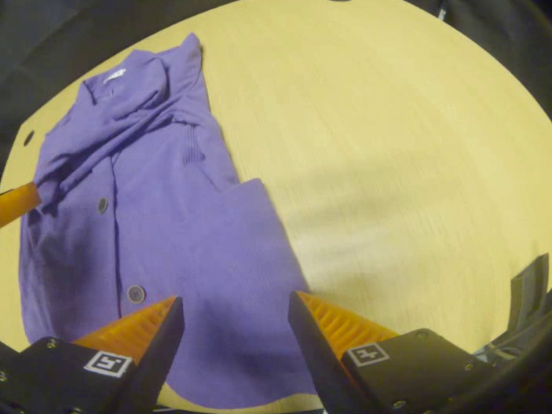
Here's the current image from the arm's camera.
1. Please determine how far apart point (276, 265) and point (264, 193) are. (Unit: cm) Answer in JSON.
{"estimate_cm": 6.7}
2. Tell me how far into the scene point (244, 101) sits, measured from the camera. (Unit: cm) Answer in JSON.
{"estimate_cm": 27.0}
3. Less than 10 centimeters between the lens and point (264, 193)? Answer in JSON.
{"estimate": false}
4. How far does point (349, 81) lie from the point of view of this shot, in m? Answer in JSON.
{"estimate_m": 0.249}
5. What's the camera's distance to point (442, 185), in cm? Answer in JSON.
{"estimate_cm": 19.4}
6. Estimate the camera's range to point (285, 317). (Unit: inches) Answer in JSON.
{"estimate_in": 6.9}
